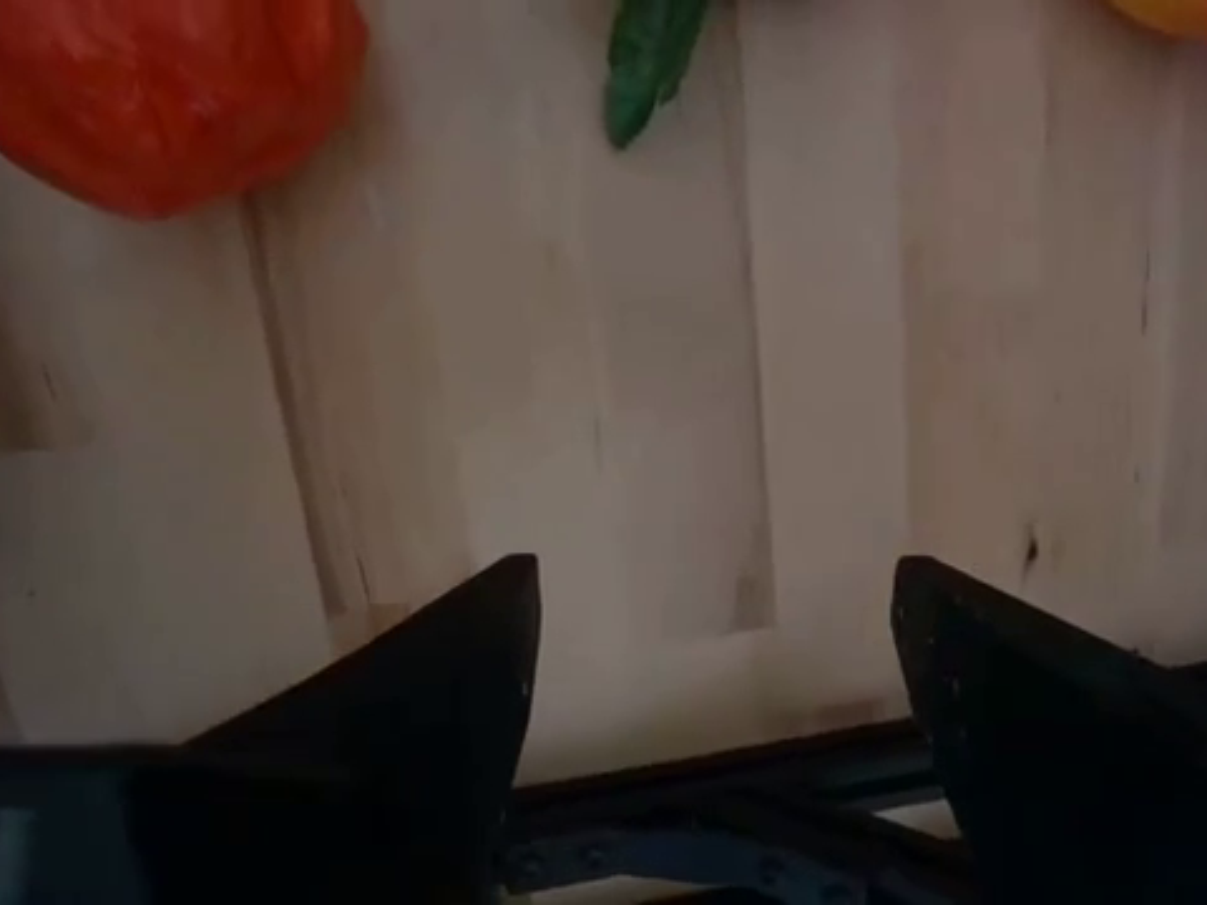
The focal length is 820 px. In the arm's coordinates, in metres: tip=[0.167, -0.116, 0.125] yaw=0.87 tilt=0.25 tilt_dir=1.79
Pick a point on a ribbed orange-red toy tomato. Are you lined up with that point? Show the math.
Ribbed orange-red toy tomato: pixel (157, 101)
Where the gripper would land: (622, 454)
Gap right in the image ≈ -0.093 m
Gap up in the image ≈ 0.079 m
Image right, in the arm's axes = (cos(yaw), sin(yaw)) = (cos(0.87), sin(0.87)) = (0.645, 0.764)
Image up, in the arm's axes = (-sin(yaw), cos(yaw)) = (-0.764, 0.645)
Move = gap right × image right + gap up × image up = -0.093 × (0.645, 0.764) + 0.079 × (-0.764, 0.645) = (-0.120, -0.020) m
Target = tip + move = (0.167, -0.116) + (-0.120, -0.020) = (0.047, -0.136) m
Distance to move = √((-0.120)² + (-0.020)²) = 0.122 m
Lined up (within 0.02 m)? 0.122 ≥ 0.02, so no
